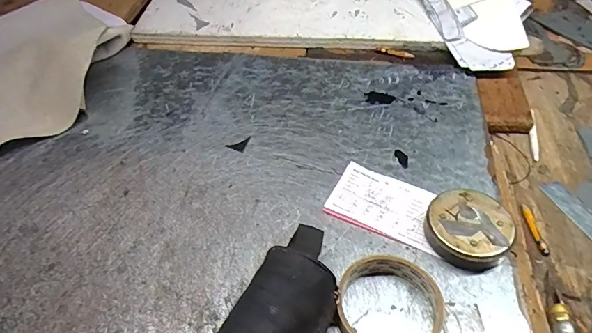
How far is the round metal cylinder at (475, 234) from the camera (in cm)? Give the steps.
Opposite edges: (424, 230), (516, 230)
Physical span parallel to the image plane ≈ 8.7 cm
Apparent span = 516 - 424 = 92 px
Focal length ≈ 390 px
Distance from the camera = focal length × physical span / apparent span = 390 × 8.7 / 92 = 36.9 cm
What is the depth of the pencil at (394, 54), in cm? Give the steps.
Opposite edges: (376, 49), (415, 56)
Physical span parallel to the image plane ≈ 5.9 cm
Apparent span = √((415 - 376)² + (56 - 49)²) = 40 px
Distance from the camera = focal length × physical span / apparent span = 390 × 5.9 / 40 = 57.5 cm
